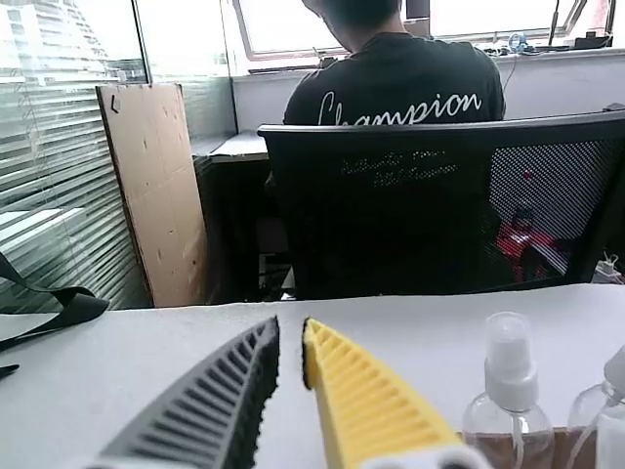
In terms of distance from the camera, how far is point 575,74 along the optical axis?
1.779 metres

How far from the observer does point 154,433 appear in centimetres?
8.2

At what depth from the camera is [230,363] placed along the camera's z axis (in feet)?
0.330

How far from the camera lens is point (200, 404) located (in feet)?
0.292

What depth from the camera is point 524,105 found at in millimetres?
1835

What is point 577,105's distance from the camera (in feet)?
5.926

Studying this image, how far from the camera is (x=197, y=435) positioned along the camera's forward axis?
3.24 inches

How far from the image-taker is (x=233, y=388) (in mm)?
94
